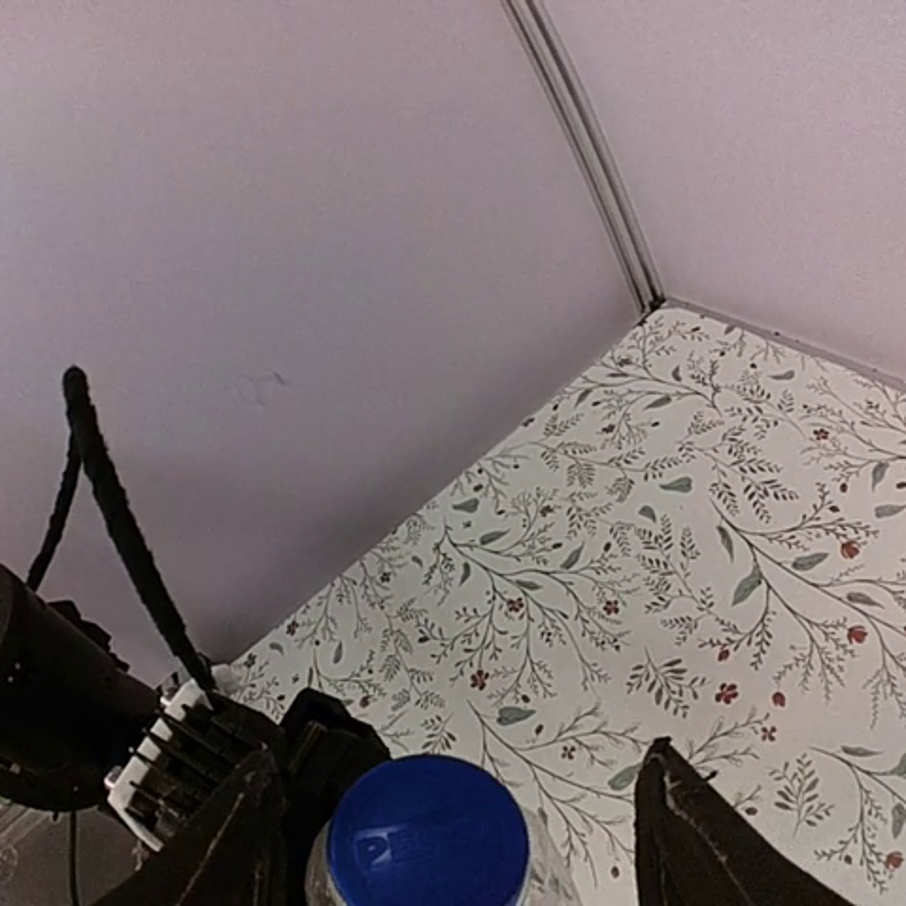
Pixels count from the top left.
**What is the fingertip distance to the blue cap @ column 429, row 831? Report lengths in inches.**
0.5 inches

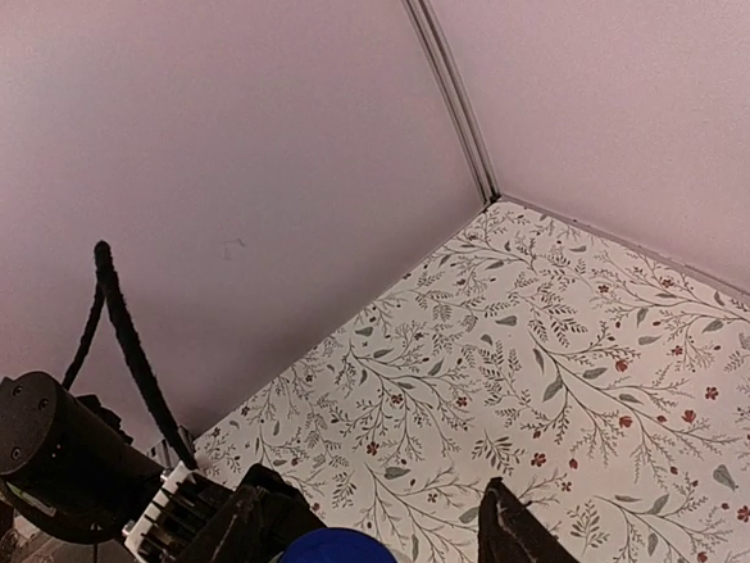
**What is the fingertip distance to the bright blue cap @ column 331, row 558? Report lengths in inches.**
0.6 inches

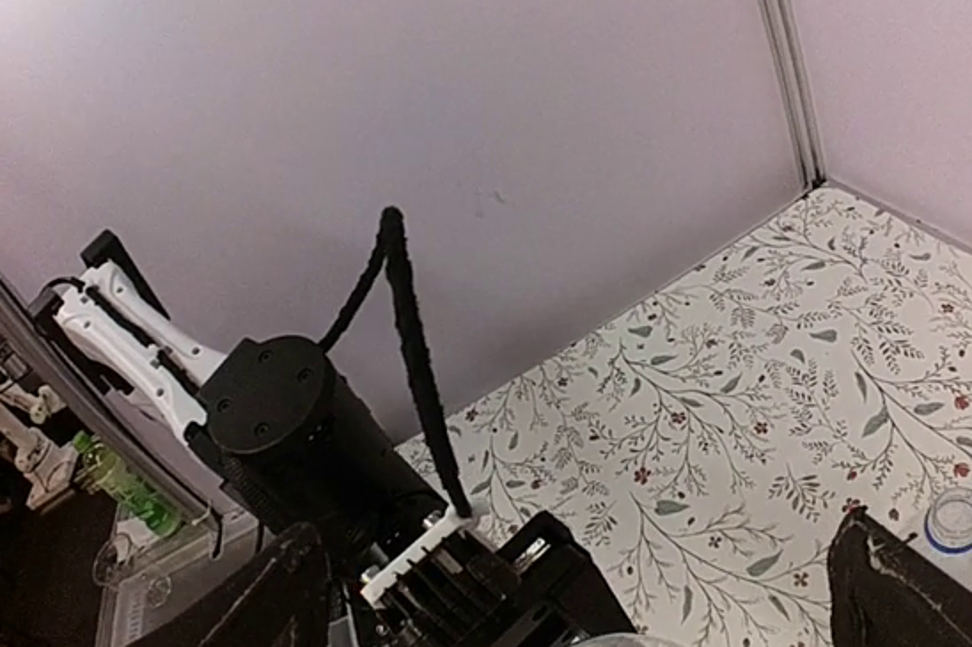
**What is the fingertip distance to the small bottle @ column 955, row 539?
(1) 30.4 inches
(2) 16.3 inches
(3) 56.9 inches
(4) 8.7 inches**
(4) 8.7 inches

